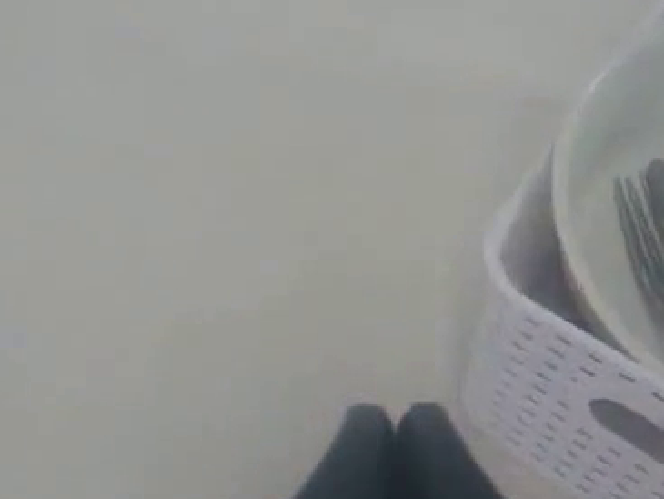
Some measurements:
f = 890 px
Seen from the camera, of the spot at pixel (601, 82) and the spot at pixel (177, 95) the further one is the spot at pixel (177, 95).
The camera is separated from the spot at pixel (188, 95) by 373 millimetres.
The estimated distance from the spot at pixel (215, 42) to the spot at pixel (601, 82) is 180 millimetres.
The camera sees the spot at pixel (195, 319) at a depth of 314 millimetres.
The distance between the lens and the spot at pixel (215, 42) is 391 millimetres.
